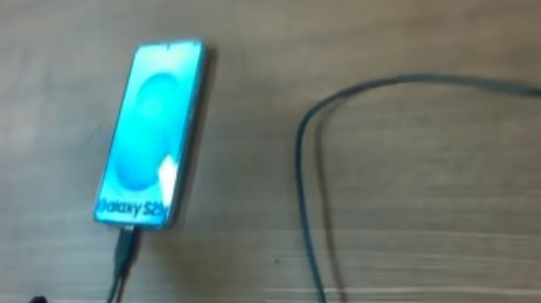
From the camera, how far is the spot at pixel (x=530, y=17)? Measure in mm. about 313 millimetres
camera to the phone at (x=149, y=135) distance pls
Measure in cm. about 40.8 centimetres
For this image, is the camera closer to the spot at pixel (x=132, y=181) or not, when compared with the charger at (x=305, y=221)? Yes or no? no
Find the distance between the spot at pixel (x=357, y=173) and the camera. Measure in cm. about 33.2 centimetres
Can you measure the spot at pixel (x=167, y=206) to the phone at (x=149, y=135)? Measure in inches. about 2.4 inches
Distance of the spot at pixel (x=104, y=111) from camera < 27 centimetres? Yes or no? no
